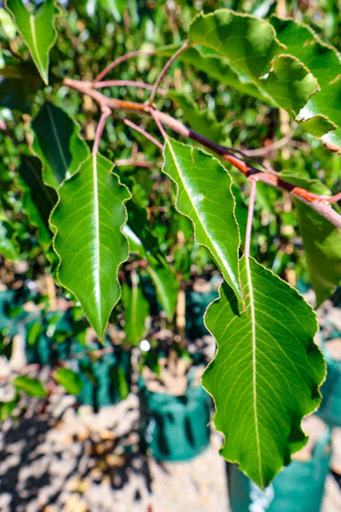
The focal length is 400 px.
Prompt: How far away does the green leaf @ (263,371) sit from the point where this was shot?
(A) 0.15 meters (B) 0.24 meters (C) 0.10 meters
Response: (A) 0.15 meters

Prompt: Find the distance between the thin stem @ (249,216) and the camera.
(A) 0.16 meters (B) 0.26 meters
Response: (A) 0.16 meters

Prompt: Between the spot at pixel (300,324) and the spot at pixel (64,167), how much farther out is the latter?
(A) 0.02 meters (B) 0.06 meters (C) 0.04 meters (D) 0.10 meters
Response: (B) 0.06 meters

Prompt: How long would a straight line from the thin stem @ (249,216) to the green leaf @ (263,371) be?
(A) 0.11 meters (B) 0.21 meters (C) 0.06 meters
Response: (C) 0.06 meters

